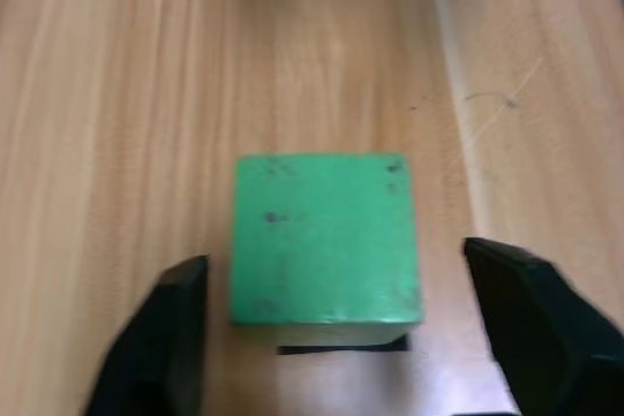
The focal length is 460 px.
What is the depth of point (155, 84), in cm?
21.4
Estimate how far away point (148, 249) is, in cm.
18.8
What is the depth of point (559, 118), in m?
0.20
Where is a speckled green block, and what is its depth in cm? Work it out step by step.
Pixel: (323, 270)
Edge pixels: (233, 250), (415, 250)
Apparent span = 415 - 233 = 182 px
Real span ≈ 4.4 cm
Distance = focal length × real span / apparent span = 460 × 4.4 / 182 = 11.1 cm
